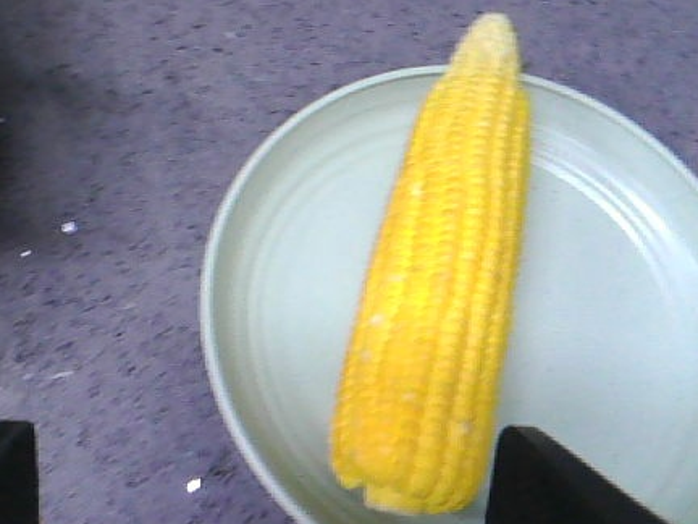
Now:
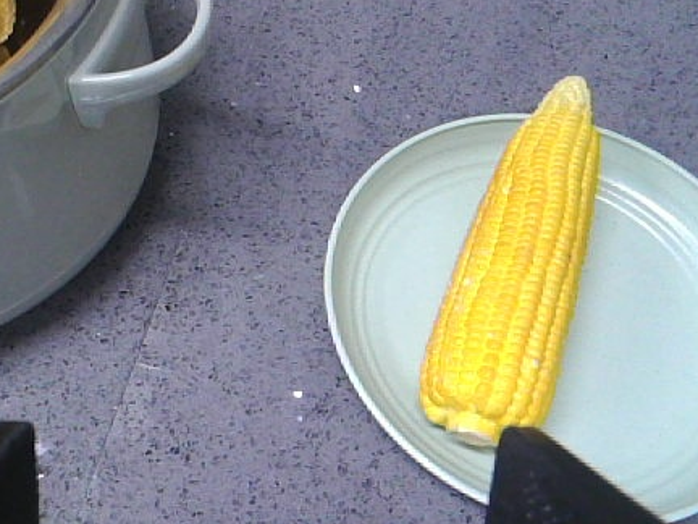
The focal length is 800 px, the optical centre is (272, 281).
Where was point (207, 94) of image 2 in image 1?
[39, 60]
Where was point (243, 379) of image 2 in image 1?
[120, 442]
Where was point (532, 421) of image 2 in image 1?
[464, 495]
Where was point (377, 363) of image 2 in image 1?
[277, 413]
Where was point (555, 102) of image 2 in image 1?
[472, 57]
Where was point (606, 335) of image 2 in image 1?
[545, 340]
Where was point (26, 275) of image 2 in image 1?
out of view
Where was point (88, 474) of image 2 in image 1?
out of view
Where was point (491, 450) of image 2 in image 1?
[418, 510]
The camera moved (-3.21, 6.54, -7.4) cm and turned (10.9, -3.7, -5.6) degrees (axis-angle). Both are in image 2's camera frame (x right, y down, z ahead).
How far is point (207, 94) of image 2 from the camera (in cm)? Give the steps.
Match in image 1: (39, 60)
Lens distortion: small
With the camera's turn undone = (39, 60) rotated by (-10.9, 3.7, 5.6) degrees = (115, 201)
Shift in y = 201 − 94 = 107 px
Pixels from centre = 201 − 281 = -80 px
Depth = (focal length × move down − pixels from centre × move ahead) / shift = (800 × 6.54 − (-80) × (-7.4)) / 107 = (5232 − 592) / 107 = 4640 / 107 = 43.4 cm
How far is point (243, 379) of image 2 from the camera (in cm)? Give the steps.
Match in image 1: (120, 442)
Lens distortion: small
With the camera's turn undone = (120, 442) rotated by (-10.9, 3.7, 5.6) degrees = (143, 591)
Shift in y = 591 − 379 = 212 px
Pixels from centre = 591 − 281 = 310 px
Depth = (focal length × move down − pixels from centre × move ahead) / shift = (800 × 6.54 − 310 × (-7.4)) / 212 = (5232 − (-2294)) / 212 = 7526 / 212 = 35.5 cm
